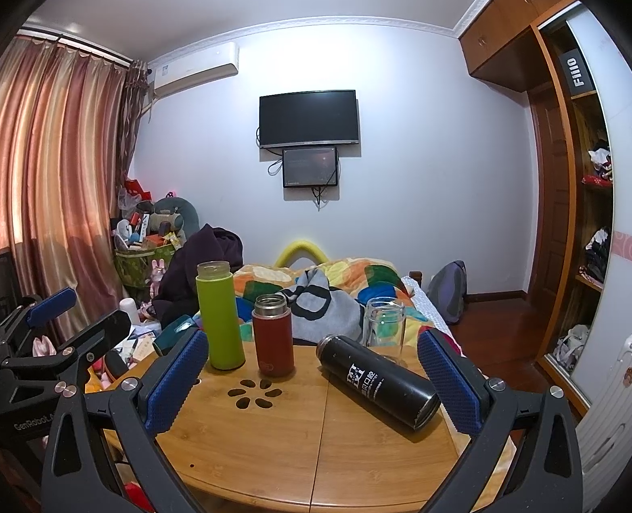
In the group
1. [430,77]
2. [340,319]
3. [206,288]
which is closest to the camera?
[206,288]

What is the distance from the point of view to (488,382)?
0.209 feet

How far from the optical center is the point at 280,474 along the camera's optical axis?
18.2 centimetres

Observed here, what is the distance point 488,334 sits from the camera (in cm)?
142.5

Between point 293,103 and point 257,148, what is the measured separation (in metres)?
0.451

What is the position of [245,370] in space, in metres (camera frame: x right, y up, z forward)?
(-0.119, -0.193, 0.381)

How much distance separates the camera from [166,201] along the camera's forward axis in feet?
6.011

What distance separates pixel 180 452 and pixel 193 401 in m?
0.100

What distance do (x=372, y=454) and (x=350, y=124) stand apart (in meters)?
1.864

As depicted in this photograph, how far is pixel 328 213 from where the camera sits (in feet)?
6.136

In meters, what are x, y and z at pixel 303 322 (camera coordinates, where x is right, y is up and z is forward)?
(-0.032, -0.166, 0.612)

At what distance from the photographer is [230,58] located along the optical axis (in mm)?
1470

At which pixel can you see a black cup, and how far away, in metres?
(377,383), 0.273 metres

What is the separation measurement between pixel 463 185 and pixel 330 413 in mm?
2022

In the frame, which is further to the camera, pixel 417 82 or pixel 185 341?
pixel 417 82

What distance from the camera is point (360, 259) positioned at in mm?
1166

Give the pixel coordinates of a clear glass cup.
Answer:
(384, 326)

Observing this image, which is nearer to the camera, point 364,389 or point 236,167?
point 364,389

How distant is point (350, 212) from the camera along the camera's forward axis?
6.085 feet
